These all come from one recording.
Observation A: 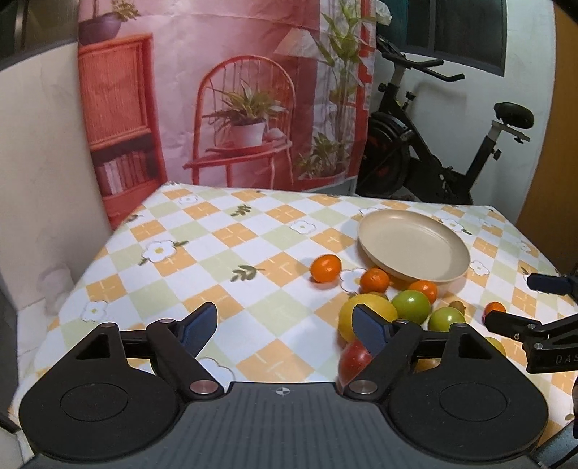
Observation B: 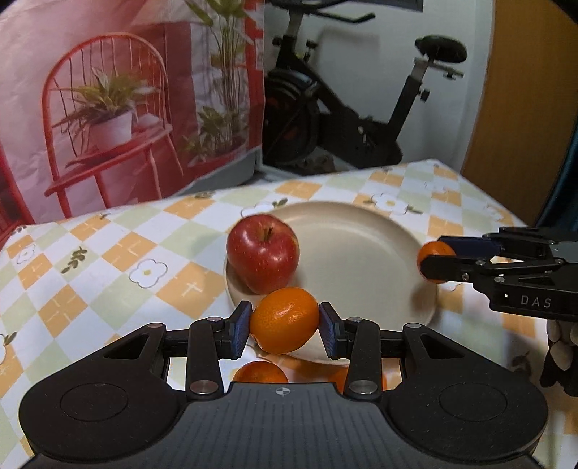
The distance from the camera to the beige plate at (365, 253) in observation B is 278 millimetres.
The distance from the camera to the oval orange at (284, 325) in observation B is 133 millimetres.
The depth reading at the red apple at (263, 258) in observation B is 206 millimetres.
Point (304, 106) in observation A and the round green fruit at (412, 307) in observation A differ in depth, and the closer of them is the round green fruit at (412, 307) in observation A.
